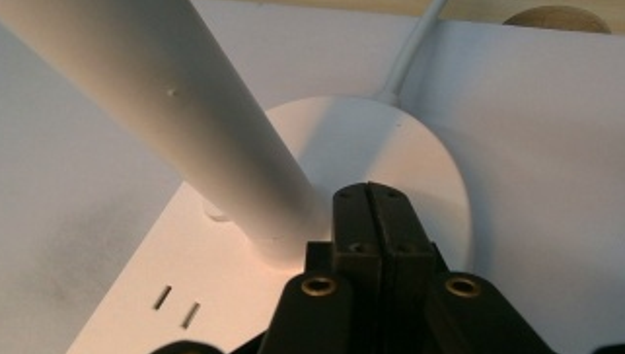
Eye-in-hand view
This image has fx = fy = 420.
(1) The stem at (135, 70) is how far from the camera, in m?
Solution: 0.061m
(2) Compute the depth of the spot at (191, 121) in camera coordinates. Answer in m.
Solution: 0.072m
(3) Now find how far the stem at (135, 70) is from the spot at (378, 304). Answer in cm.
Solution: 5.3cm
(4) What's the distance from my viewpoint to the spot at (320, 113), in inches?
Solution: 5.7in
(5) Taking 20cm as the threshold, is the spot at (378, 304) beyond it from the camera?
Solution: no
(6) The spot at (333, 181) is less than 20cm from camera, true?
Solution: yes
